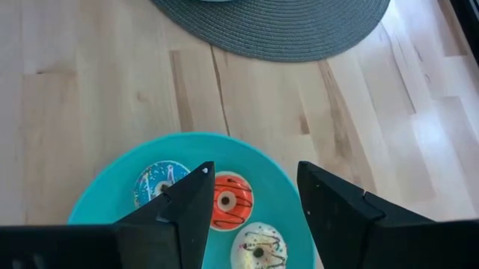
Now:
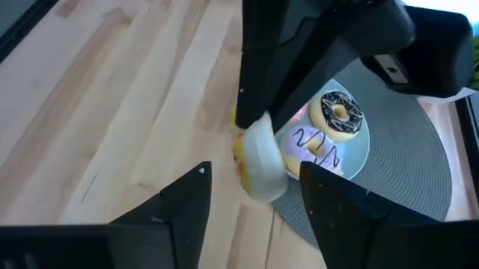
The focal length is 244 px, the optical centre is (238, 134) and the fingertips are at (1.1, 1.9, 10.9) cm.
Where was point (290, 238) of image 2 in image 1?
[238, 64]
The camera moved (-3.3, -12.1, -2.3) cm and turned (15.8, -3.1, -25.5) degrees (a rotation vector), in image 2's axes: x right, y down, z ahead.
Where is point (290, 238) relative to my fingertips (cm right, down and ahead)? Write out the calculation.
Same point in image 1: (238, 64)
Lens distortion: small
Without the rotation = (238, 64) rotated by (-15.8, 3.1, 25.5) degrees = (265, 140)
Disparity in y = 140 − 238 = -98 px
Pixels from centre = 140 − 134 = 6 px
Depth = (focal length × move down − pixels from centre × move ahead) / disparity = (244 × (-12.1) − 6 × (-2.3)) / (-98) = (-2952.4 − (-13.8)) / (-98) = -2938.6 / (-98) = 30.0 cm
Right of the camera ≈ 6.4 cm
Down from the camera ≈ 13.0 cm
Offset = (right, down, depth) − fingertips = (6.4, 13.0, 30.0) − (1.1, 1.9, 10.9) = (5.3, 11.1, 19.1) cm
Would closing now pinch that exact spot? no
